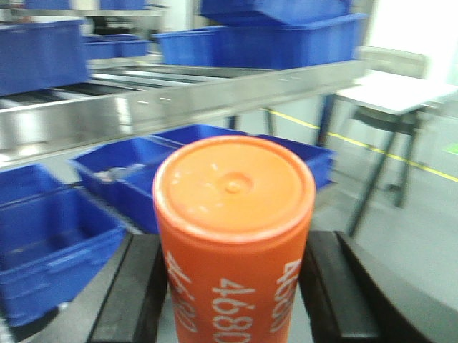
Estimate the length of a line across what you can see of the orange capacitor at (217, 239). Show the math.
Real size: about 3.8 cm
Endpoints: (161, 239), (306, 239)
Size in pixels = 306 - 161 = 145 px
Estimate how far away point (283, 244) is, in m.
0.084
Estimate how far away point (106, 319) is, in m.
0.079
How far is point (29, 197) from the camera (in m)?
1.257
